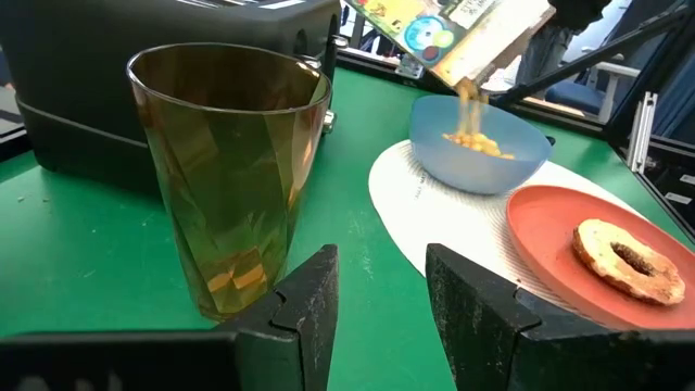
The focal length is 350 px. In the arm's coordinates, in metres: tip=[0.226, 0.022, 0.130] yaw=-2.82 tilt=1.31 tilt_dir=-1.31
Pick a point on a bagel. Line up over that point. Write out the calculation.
Bagel: at (631, 266)
Going straight down, the gripper lands: below the image
Error right in the image ≈ 0.308 m
Error up in the image ≈ 0.172 m
Image right, in the arm's axes = (cos(yaw), sin(yaw)) = (cos(-2.82), sin(-2.82)) = (-0.949, -0.316)
Image up, in the arm's axes = (-sin(yaw), cos(yaw)) = (0.316, -0.949)
Move = error right × image right + error up × image up = 0.308 × (-0.949, -0.316) + 0.172 × (0.316, -0.949) = (-0.238, -0.261) m
New position = tip + move = (0.226, 0.022) + (-0.238, -0.261) = (-0.012, -0.239) m
Distance to move = √((-0.238)² + (-0.261)²) = 0.353 m
Already lined up (within 0.02 m)? 0.353 ≥ 0.02, so no
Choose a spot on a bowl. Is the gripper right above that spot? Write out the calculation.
Bowl: at (481, 174)
Going straight down, the gripper lands: below the image
Error right in the image ≈ 0.152 m
Error up in the image ≈ 0.247 m
Image right, in the arm's axes = (cos(yaw), sin(yaw)) = (cos(-2.82), sin(-2.82)) = (-0.949, -0.316)
Image up, in the arm's axes = (-sin(yaw), cos(yaw)) = (0.316, -0.949)
Move = error right × image right + error up × image up = 0.152 × (-0.949, -0.316) + 0.247 × (0.316, -0.949) = (-0.066, -0.282) m
New position = tip + move = (0.226, 0.022) + (-0.066, -0.282) = (0.160, -0.260) m
Distance to move = √((-0.066)² + (-0.282)²) = 0.290 m
Lined up (within 0.02 m)? 0.290 ≥ 0.02, so no
